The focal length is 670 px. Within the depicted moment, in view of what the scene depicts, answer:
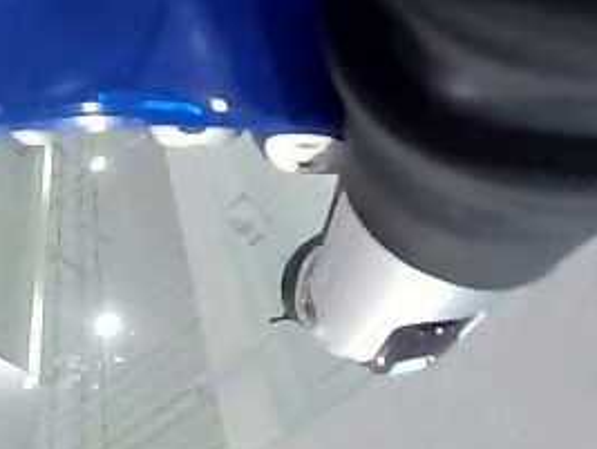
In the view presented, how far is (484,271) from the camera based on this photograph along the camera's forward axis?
79 mm

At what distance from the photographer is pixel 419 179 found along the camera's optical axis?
0.068 m

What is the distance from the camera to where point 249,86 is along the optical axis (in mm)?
66

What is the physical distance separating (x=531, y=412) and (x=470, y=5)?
0.968 meters

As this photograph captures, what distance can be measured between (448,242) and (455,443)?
93.2 centimetres

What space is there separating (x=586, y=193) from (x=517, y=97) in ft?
0.042

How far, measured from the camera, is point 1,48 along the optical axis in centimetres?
6.1

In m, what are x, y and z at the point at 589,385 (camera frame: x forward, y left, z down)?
(0.927, -0.388, 0.213)

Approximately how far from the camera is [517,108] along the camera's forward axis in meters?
0.060

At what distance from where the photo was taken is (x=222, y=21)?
6.4 centimetres

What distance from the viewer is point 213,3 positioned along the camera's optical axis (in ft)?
0.206

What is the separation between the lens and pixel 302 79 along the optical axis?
0.067 m

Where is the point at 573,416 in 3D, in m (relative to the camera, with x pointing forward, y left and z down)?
(0.953, -0.376, 0.261)

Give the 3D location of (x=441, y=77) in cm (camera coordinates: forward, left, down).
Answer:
(5.9, -1.3, -1.3)

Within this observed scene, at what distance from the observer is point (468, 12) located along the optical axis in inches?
2.04
